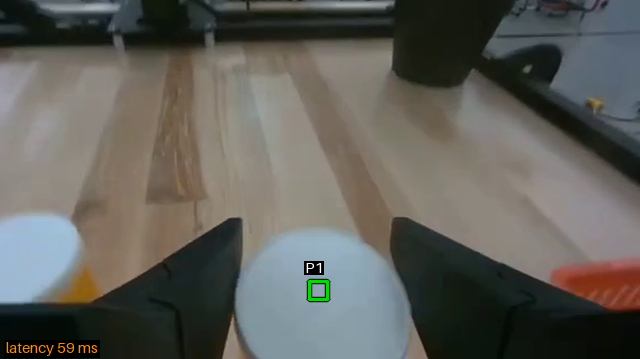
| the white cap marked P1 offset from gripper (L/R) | left by 0.2 cm |
